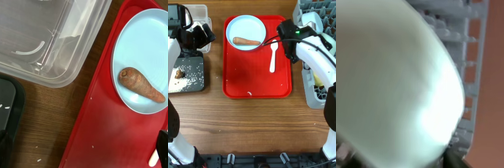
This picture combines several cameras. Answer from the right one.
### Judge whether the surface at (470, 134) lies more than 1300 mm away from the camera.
No.

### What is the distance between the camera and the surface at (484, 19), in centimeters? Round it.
About 46 cm.

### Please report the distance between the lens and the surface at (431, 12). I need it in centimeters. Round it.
About 39 cm.

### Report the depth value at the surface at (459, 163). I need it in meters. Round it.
About 0.08 m.

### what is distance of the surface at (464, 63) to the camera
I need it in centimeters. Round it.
About 49 cm.

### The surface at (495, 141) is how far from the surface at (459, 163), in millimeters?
About 559 mm.

